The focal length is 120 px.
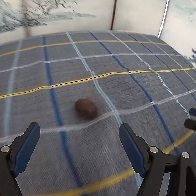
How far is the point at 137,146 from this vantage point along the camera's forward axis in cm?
8.0

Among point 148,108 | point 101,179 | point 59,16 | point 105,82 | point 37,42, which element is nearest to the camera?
point 101,179

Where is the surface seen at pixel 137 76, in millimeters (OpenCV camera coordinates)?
(116, -59, 340)

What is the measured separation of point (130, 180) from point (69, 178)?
9.3cm

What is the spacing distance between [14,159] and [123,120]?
20.4 centimetres

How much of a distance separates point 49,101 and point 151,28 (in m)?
0.934

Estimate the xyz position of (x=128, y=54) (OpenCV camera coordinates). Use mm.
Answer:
(116, -153, 421)

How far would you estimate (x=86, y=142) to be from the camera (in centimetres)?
19.4

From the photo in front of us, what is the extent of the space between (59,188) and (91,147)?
0.084 m

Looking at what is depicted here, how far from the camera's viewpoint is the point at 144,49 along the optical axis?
486 mm

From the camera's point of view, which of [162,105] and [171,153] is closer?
[171,153]

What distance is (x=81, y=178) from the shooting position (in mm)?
155

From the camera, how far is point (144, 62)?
40.1 cm

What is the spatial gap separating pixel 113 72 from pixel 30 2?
532mm

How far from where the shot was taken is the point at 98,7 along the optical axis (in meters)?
0.556

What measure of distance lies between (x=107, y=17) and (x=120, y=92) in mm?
570

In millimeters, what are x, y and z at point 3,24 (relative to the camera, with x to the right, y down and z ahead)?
(-457, -369, 396)

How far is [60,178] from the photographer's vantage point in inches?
5.95

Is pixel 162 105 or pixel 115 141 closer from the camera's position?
pixel 115 141

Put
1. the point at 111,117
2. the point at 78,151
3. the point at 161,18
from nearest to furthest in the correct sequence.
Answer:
1. the point at 78,151
2. the point at 111,117
3. the point at 161,18

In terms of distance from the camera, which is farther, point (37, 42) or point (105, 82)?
point (37, 42)

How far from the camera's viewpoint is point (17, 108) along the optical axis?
215 mm

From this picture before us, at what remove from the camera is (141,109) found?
0.263m
